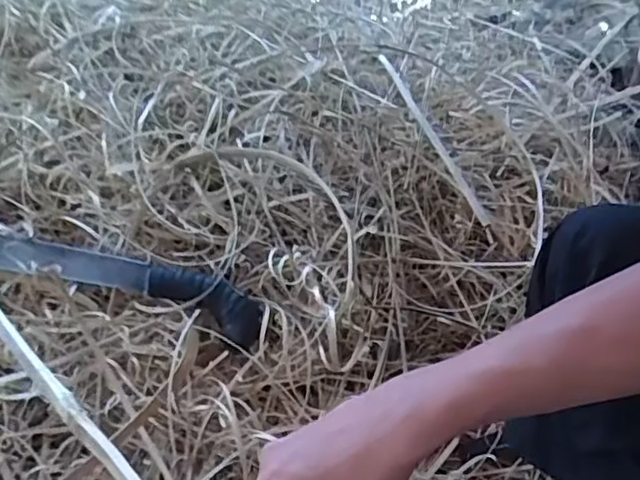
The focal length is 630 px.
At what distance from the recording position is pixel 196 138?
78.4 centimetres

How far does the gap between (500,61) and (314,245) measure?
1.386ft

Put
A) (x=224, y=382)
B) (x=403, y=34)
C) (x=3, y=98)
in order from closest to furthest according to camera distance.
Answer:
(x=224, y=382) < (x=3, y=98) < (x=403, y=34)

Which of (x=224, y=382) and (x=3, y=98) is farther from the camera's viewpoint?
(x=3, y=98)

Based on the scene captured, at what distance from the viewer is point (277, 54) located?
0.860 meters

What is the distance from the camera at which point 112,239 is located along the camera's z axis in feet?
2.342

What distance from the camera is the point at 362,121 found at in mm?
803

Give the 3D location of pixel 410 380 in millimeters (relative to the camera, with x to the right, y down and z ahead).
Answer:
(52, 81, 354)

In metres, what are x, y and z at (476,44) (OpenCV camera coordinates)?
(0.239, -0.293, 0.975)

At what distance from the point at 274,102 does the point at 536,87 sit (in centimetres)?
34.4

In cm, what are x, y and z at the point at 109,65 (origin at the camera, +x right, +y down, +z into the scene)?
(-24.5, -20.4, 83.1)

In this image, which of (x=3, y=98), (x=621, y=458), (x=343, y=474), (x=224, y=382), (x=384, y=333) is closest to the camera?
(x=343, y=474)

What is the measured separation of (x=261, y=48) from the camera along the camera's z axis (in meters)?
0.868

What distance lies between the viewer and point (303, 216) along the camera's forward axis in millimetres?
731

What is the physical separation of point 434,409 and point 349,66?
0.635 metres

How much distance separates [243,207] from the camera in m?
0.746

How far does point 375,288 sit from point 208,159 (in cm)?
23.4

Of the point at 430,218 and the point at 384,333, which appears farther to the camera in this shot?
the point at 430,218

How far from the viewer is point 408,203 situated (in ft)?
2.518

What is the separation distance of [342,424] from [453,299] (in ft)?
1.267

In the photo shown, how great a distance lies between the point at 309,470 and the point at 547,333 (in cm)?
15.4

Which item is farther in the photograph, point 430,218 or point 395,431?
point 430,218

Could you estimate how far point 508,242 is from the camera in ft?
2.435
